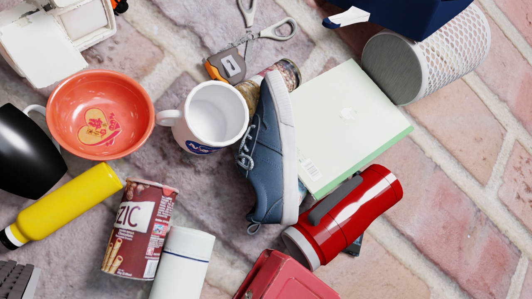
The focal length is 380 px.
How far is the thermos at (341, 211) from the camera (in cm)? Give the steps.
Opposite edges: (291, 256), (392, 172)
Real size parallel to the image plane ≈ 21.0 cm
Size in the image = √((392 - 291)² + (256 - 172)²) = 131 px
Depth = focal length · real size / size in the image = 380 · 21.0 / 131 = 60.9 cm
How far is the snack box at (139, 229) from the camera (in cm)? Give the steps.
Opposite edges: (154, 181), (126, 277)
Real size parallel to the image plane ≈ 13.2 cm
Size in the image = √((154 - 126)² + (277 - 181)²) = 100 px
Depth = focal length · real size / size in the image = 380 · 13.2 / 100 = 50.2 cm
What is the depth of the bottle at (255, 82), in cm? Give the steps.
Opposite edges: (245, 100), (299, 69)
Real size parallel to the image plane ≈ 10.1 cm
Size in the image = √((299 - 245)² + (100 - 69)²) = 62 px
Depth = focal length · real size / size in the image = 380 · 10.1 / 62 = 61.9 cm
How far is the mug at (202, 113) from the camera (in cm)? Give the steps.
Opposite edges: (176, 141), (242, 96)
Real size parallel to the image plane ≈ 11.5 cm
Size in the image = √((242 - 176)² + (141 - 96)²) = 80 px
Depth = focal length · real size / size in the image = 380 · 11.5 / 80 = 54.6 cm
